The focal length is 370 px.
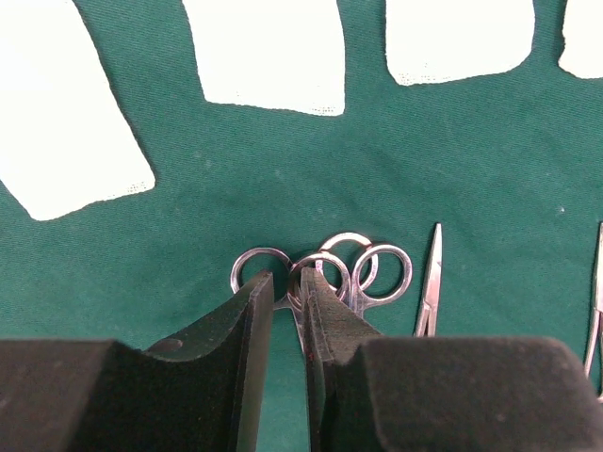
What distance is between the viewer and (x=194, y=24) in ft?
0.39

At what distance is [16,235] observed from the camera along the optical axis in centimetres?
13.6

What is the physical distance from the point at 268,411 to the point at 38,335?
0.11m

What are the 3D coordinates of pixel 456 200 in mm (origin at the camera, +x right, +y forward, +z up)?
(61, 148, 12)

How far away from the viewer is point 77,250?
0.14m

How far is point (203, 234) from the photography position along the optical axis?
143 millimetres

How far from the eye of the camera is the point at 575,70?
13.5 centimetres

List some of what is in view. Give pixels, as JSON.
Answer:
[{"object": "ring-handled instrument", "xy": [256, 251]}]

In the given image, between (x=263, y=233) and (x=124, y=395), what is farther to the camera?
(x=263, y=233)

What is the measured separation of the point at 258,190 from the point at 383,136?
0.167 feet

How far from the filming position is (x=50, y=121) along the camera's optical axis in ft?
0.41

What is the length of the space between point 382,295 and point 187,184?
0.303 ft

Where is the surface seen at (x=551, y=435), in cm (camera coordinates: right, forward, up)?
(1.9, 2.8, -1.6)

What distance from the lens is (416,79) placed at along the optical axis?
0.429 feet

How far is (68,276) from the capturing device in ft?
0.47

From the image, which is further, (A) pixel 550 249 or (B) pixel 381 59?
(A) pixel 550 249

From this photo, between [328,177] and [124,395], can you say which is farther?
[328,177]

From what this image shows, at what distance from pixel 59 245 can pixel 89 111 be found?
5.2 cm
